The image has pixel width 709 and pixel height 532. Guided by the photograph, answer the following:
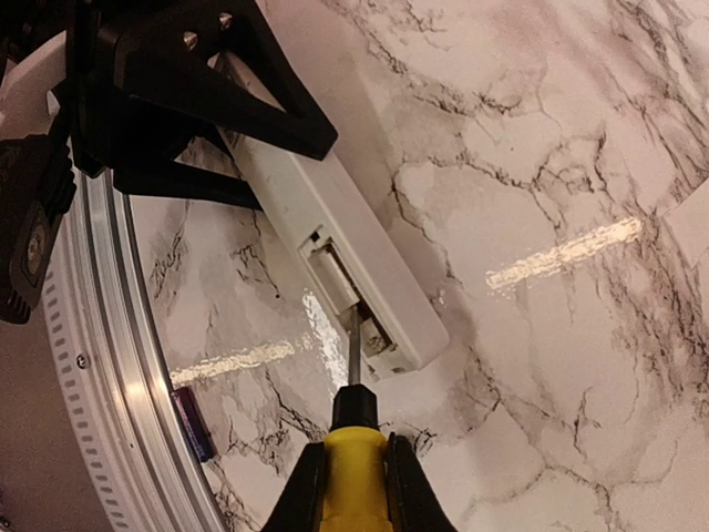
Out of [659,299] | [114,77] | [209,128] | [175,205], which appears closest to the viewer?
[114,77]

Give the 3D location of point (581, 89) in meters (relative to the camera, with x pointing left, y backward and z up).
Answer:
(-0.106, -0.138, 0.079)

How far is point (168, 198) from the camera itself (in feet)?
0.66

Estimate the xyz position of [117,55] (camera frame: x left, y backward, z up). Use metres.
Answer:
(0.069, -0.090, 0.063)

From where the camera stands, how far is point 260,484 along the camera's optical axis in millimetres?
177

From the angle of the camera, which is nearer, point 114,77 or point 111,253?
point 114,77

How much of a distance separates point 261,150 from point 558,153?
0.12m

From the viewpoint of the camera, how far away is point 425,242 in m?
0.16

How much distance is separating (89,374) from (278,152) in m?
0.21

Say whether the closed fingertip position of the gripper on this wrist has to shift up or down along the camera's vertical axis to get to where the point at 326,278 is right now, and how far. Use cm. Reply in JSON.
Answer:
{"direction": "up", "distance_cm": 4.5}

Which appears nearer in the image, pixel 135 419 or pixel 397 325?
pixel 397 325

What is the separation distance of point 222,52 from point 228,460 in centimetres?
19.9

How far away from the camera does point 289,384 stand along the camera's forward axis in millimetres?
173

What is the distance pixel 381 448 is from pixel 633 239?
132 millimetres

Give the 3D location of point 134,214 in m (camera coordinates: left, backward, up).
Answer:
(0.130, -0.210, 0.030)

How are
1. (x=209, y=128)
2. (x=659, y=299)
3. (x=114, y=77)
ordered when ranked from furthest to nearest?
1. (x=209, y=128)
2. (x=659, y=299)
3. (x=114, y=77)

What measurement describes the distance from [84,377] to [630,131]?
355 millimetres

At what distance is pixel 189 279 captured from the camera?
194 mm

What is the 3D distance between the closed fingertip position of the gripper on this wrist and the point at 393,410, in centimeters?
6.8

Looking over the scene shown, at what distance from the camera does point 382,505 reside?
0.08m

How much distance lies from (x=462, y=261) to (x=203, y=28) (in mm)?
133

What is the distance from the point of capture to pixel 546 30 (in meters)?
0.14

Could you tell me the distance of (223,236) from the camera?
0.19m

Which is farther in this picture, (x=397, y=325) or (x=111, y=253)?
(x=111, y=253)

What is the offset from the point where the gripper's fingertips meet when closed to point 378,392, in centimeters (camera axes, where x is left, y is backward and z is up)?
(-1.2, -6.7, -0.6)

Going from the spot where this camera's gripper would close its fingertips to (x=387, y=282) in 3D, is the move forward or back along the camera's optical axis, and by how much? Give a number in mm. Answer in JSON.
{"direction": "forward", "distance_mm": 33}

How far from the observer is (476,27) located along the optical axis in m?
0.15
